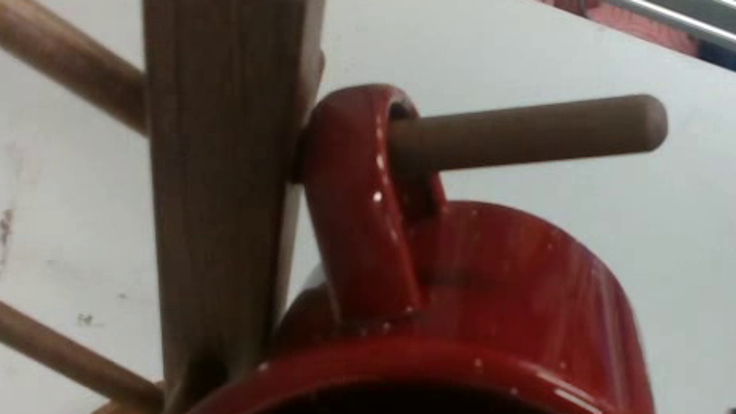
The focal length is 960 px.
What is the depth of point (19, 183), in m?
0.454
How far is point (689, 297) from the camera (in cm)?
52.1
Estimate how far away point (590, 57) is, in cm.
59.9
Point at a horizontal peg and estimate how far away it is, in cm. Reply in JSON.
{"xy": [527, 132], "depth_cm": 15.4}
